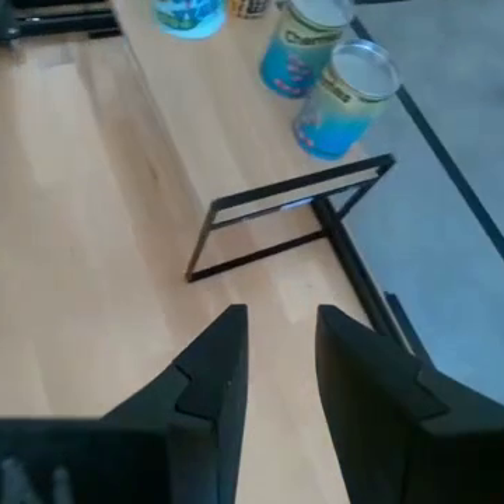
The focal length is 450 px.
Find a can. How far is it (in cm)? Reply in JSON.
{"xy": [346, 102], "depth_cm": 40.2}
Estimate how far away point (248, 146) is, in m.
0.46
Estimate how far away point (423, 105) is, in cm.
210.8
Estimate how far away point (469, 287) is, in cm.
171.5
